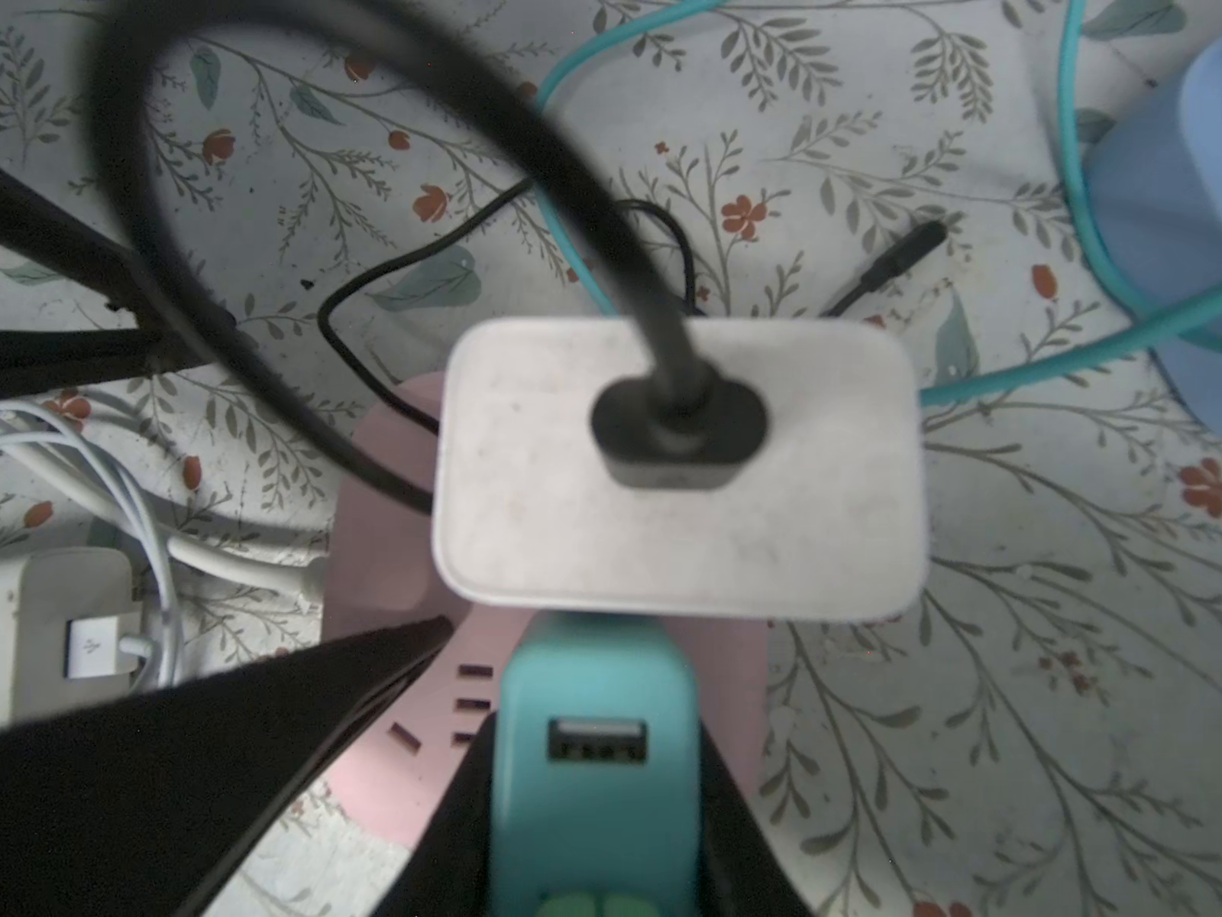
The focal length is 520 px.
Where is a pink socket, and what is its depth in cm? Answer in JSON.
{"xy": [384, 571], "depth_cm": 11.6}
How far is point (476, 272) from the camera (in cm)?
15.8
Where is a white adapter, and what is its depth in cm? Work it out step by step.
Pixel: (547, 493)
Edges: (437, 458), (925, 474)
Size in the image = sqrt((925 - 437)^2 + (474 - 458)^2) = 488 px
Physical size: about 5.5 cm
Depth = focal length * physical size / size in the image = 520 * 5.5 / 488 = 5.9 cm
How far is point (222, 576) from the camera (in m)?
0.14
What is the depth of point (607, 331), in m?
0.06
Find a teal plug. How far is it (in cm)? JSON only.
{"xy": [594, 794], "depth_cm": 6.3}
